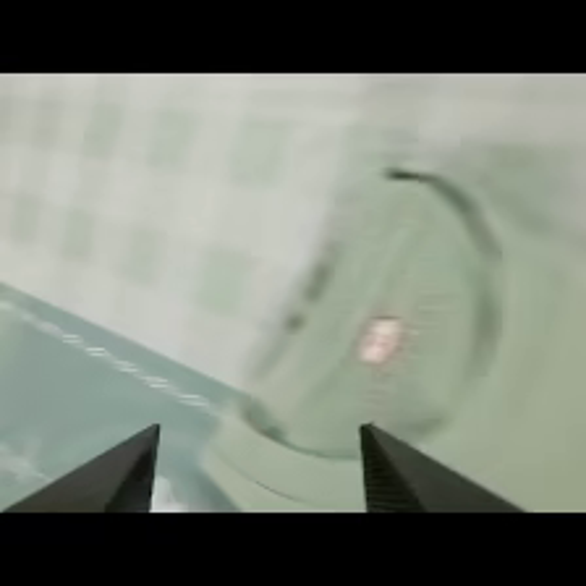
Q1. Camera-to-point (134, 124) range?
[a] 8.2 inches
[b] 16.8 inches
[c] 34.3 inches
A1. [b] 16.8 inches

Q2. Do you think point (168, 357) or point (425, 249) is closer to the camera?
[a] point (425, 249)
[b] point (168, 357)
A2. [a] point (425, 249)

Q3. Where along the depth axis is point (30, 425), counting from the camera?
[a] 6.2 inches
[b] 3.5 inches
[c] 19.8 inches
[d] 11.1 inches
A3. [c] 19.8 inches

